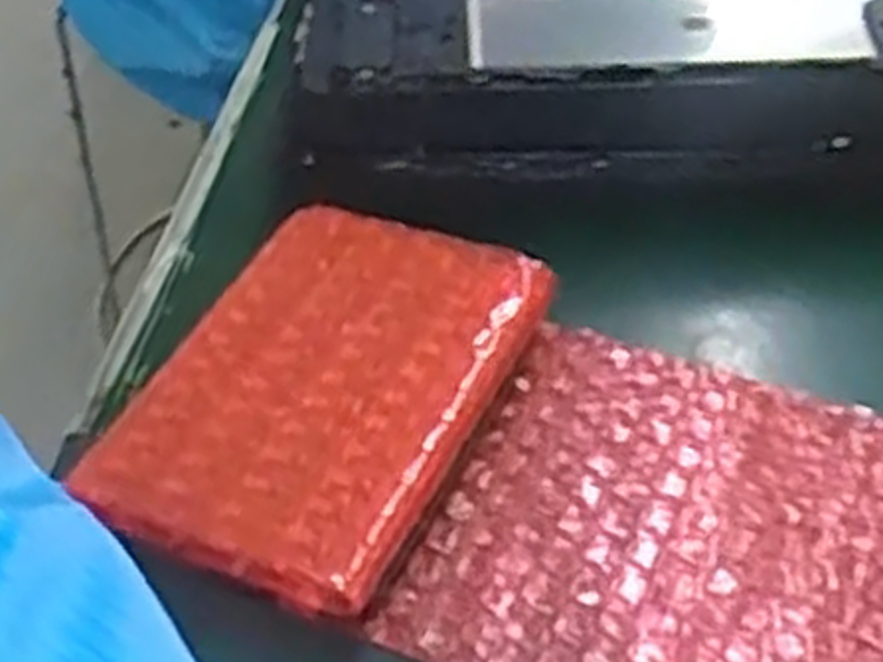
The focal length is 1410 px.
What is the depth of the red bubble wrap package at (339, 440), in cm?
39.6
